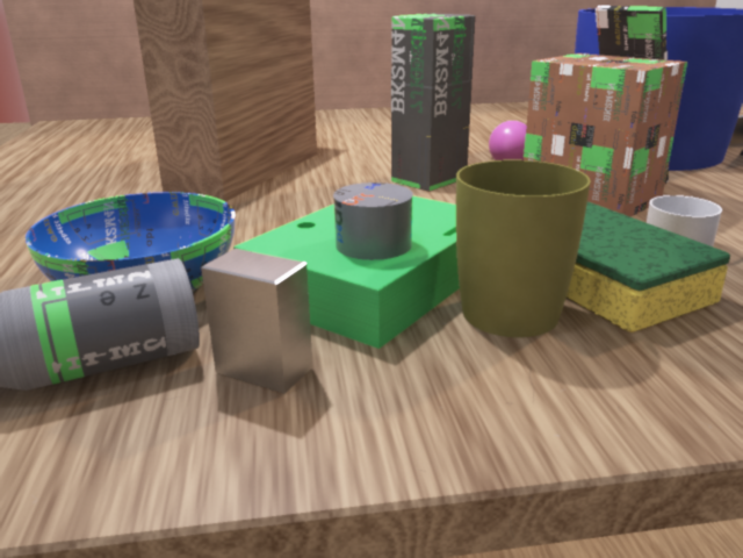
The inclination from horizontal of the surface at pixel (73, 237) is 65 degrees.
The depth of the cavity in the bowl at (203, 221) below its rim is 0.04 meters.
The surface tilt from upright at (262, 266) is 90 degrees.
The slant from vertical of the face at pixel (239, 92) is 0 degrees.
